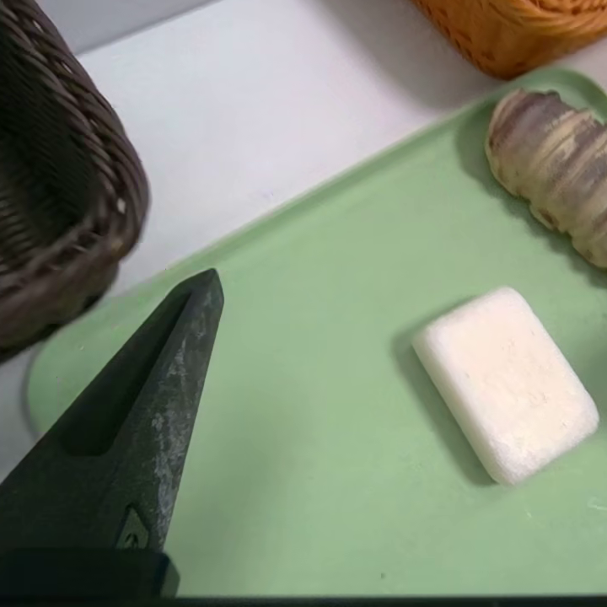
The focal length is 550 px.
(1) Imagine showing someone this image flipped left-to-right; which object would they see farther left, the white soap bar or the ridged tan roll?
Solution: the ridged tan roll
(2) If this photo were flipped left-to-right, would the ridged tan roll appear to the left or right of the white soap bar?
Solution: left
